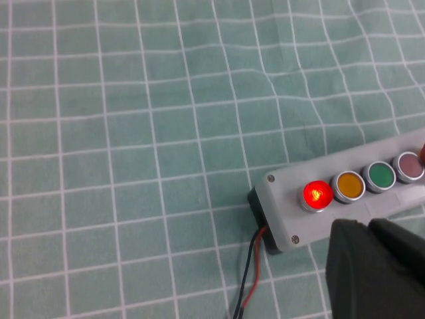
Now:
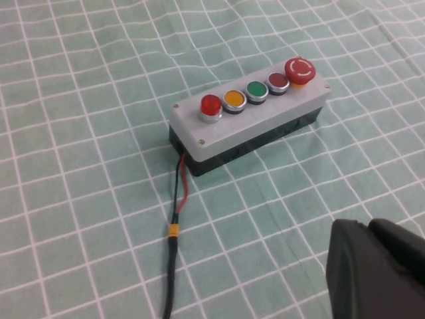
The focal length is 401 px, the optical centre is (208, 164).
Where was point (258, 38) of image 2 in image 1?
[382, 67]
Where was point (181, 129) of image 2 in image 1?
[271, 211]
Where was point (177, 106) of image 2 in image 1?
[273, 178]
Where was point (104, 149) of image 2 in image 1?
[169, 198]
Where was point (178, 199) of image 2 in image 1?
[246, 285]
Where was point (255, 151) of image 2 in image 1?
hidden
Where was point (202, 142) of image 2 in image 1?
[296, 240]
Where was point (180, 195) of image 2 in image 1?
[249, 280]
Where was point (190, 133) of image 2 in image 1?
[282, 223]
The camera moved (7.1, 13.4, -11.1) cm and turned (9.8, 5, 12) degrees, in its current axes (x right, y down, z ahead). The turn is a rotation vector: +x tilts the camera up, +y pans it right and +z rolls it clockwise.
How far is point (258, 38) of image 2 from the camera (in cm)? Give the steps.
Same point in image 1: (382, 67)
Lens distortion: small
Corrected for the turn = (382, 67) rotated by (-9.8, -5, -12) degrees = (322, 111)
Parallax in y = 111 - 38 = 73 px
Pixels from centre = 111 - 164 = -53 px
Depth = (focal length * move down - pixels from centre * move ahead) / parallax = (401 * 13.4 - (-53) * (-11.1)) / 73 = (5373.4 - 588.3) / 73 = 4785.1 / 73 = 65.5 cm
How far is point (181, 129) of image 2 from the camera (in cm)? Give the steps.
Same point in image 1: (271, 211)
Lens distortion: small
Corrected for the turn = (271, 211) rotated by (-9.8, -5, -12) degrees = (253, 270)
Parallax in y = 270 - 129 = 141 px
Pixels from centre = 270 - 164 = 106 px
Depth = (focal length * move down - pixels from centre * move ahead) / parallax = (401 * 13.4 - 106 * (-11.1)) / 141 = (5373.4 - (-1176.6)) / 141 = 6550 / 141 = 46.5 cm
